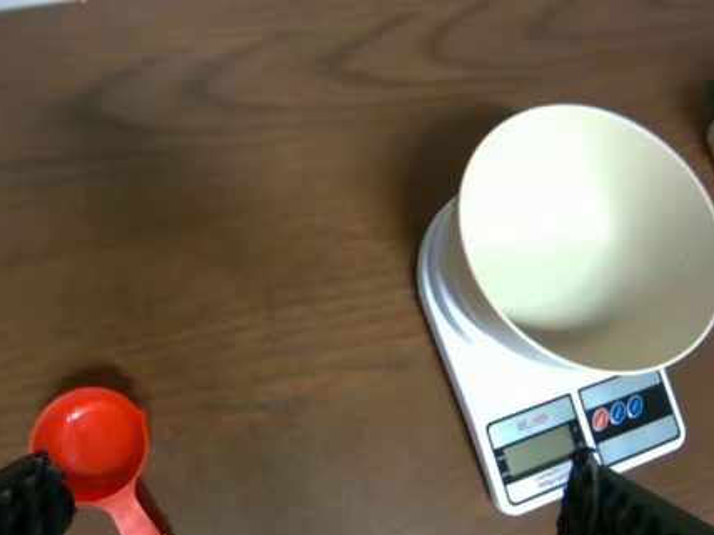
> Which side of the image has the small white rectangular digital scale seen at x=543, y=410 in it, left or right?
right
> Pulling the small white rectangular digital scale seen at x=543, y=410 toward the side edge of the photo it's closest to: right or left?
right
